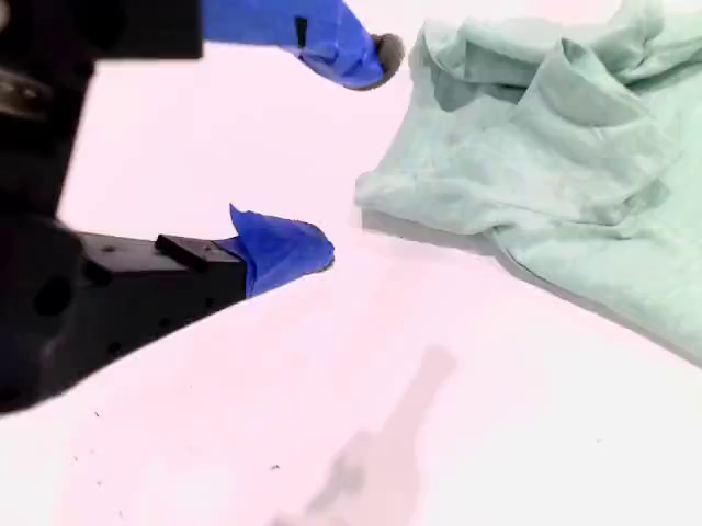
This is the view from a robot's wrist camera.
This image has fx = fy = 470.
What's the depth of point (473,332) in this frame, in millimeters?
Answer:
I'd say 196 millimeters.
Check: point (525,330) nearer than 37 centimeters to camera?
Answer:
Yes
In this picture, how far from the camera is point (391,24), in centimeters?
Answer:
29.4 centimeters from the camera.
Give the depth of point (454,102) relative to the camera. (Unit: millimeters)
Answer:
It's about 243 millimeters away.
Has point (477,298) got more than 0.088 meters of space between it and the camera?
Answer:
Yes
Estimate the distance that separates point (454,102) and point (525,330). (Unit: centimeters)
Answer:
13.3 centimeters
